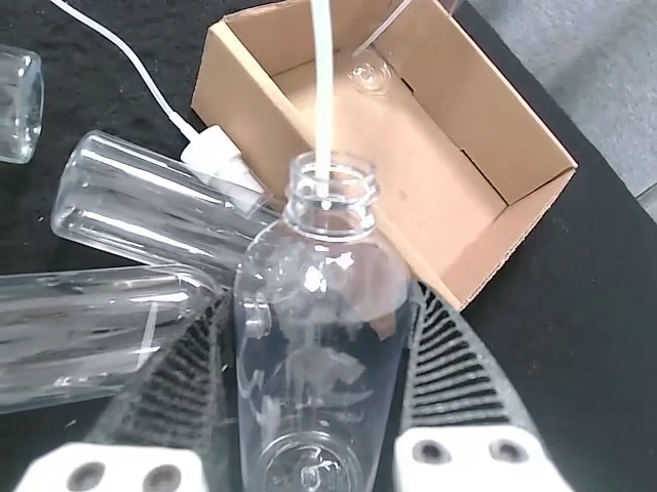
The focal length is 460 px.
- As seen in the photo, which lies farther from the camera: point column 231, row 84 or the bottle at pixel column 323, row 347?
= point column 231, row 84
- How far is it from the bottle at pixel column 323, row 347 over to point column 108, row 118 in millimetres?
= 163
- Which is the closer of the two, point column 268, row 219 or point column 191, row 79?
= point column 268, row 219
